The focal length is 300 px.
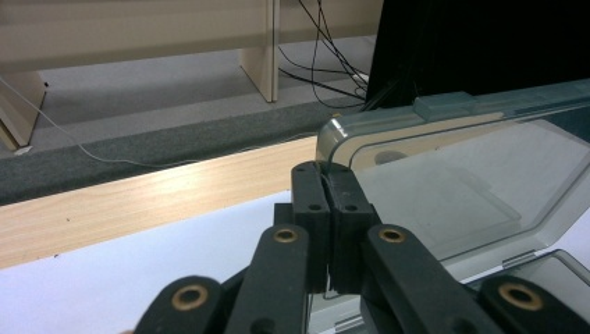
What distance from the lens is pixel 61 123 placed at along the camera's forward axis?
146.5 cm

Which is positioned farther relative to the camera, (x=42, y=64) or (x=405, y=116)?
(x=42, y=64)

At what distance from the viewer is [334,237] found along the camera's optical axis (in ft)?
0.268

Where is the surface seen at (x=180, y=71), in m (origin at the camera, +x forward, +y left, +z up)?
(1.958, 0.748, 0.623)

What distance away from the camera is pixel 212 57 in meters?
2.153

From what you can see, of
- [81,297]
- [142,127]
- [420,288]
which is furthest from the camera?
[142,127]

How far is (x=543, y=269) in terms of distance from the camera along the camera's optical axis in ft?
0.686

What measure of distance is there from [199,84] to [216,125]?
1.557 ft

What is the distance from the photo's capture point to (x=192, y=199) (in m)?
0.315

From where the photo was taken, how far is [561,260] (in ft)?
0.690

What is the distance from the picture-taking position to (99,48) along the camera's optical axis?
4.003ft

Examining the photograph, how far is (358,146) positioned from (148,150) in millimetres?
1414

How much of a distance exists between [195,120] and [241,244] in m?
1.419

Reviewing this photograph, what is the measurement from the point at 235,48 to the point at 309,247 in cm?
155.2

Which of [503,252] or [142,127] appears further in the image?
[142,127]

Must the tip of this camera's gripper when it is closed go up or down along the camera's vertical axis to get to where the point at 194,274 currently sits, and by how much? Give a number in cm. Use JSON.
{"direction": "down", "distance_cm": 7.5}

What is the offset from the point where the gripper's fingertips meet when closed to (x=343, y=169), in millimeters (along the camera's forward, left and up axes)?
(-3, -8, 7)

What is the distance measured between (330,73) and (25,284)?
6.687ft

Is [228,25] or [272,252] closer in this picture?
[272,252]

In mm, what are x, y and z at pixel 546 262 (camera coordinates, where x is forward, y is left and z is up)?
(212, -178, -67)

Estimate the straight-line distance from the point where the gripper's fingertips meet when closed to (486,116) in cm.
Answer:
8.4

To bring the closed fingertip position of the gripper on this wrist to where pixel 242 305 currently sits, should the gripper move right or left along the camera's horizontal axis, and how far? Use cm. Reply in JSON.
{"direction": "left", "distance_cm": 1.9}

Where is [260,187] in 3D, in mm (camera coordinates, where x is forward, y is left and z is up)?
(334, 38, -22)

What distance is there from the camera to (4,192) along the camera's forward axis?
1.114 m

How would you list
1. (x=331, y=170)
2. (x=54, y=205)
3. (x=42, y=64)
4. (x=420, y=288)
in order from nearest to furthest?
(x=420, y=288), (x=331, y=170), (x=54, y=205), (x=42, y=64)

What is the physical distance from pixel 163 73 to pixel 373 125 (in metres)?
2.102

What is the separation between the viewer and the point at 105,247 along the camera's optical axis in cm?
24.4
